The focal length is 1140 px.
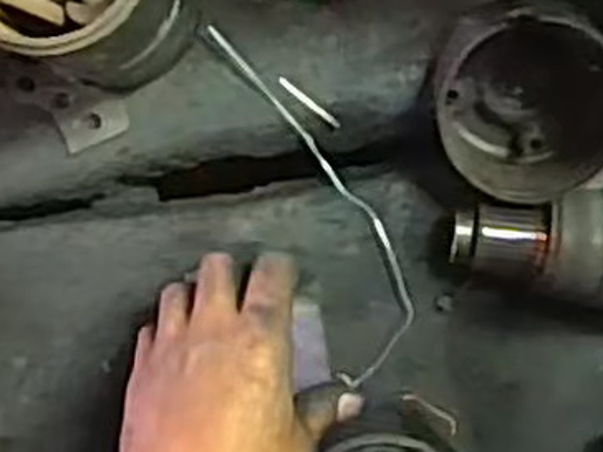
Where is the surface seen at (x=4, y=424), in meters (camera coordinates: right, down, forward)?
(-0.158, 0.106, 0.609)

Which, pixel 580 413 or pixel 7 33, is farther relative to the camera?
pixel 580 413

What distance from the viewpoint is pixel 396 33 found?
1.909ft

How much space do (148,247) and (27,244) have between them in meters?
0.062

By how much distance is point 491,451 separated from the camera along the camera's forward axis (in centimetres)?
59.9

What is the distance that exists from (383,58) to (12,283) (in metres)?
0.226

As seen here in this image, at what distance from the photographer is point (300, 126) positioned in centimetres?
59.9

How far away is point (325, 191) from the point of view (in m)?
0.605

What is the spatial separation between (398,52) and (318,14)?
0.147ft

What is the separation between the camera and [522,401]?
1.968 ft

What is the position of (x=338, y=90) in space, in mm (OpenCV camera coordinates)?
(19, -70, 593)

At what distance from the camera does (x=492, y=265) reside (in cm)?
56.0

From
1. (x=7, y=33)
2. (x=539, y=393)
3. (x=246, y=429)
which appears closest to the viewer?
(x=7, y=33)

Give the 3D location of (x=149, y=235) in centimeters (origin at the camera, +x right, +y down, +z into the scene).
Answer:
(-8.0, 0.6, 60.9)

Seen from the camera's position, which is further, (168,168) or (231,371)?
(168,168)

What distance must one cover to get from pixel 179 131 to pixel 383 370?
166 millimetres

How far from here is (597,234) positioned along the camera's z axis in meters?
0.539

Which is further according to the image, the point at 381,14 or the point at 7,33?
the point at 381,14

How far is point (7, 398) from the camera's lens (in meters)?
0.608

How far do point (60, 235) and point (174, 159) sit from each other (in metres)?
0.072

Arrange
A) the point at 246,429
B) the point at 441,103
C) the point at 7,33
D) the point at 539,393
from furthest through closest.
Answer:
the point at 539,393 → the point at 441,103 → the point at 246,429 → the point at 7,33

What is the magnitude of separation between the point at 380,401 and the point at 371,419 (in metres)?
0.011

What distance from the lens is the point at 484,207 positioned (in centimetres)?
56.1
